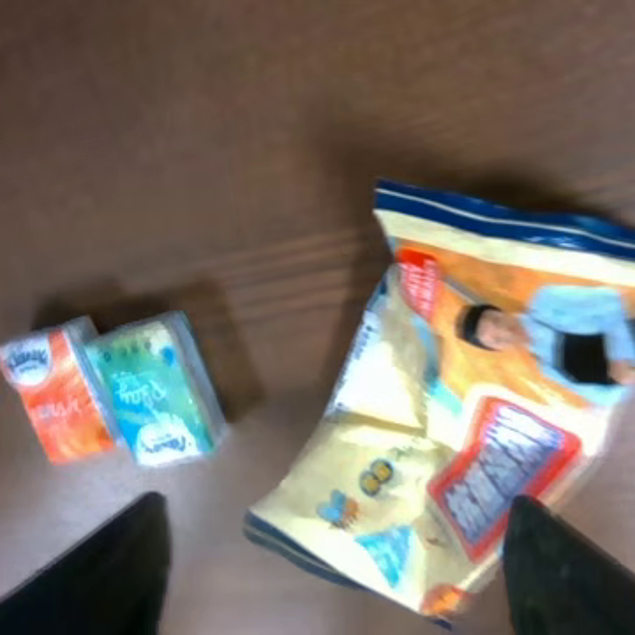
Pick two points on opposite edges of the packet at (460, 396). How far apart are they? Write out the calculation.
Actual size ≈ 11.4 cm
Opposite edges: (349, 352), (600, 452)
Size in pixels = √((600 − 349)² + (452 − 352)²) = 270 px
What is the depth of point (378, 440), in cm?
27.7
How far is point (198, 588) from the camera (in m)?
0.374
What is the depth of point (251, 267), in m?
0.288
